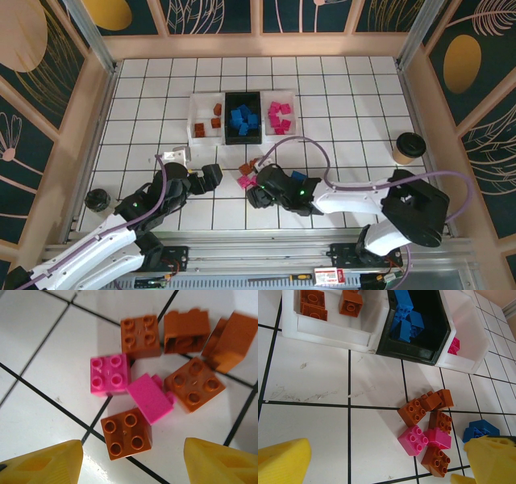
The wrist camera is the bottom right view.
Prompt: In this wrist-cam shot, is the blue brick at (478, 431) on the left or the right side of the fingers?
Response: Right.

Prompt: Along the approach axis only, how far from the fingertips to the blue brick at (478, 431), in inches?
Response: 6.3in.

